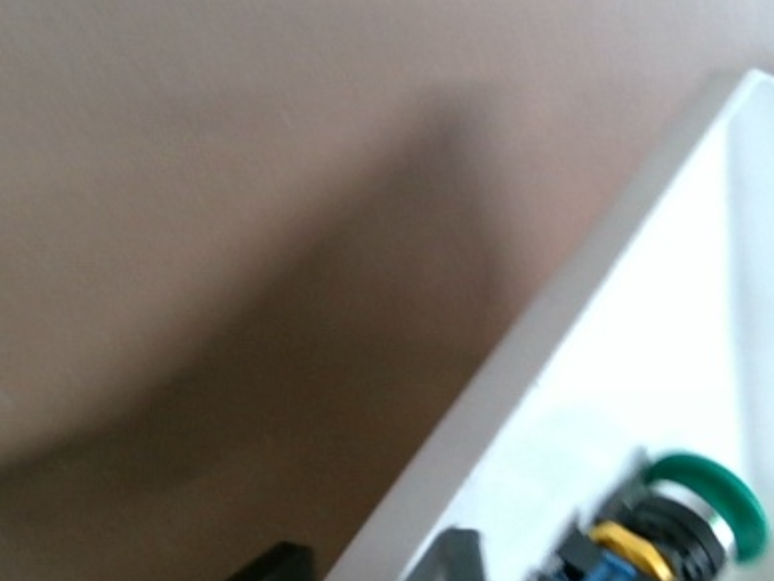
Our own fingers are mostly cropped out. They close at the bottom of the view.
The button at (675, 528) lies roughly 9.7 centimeters from the fingertips.
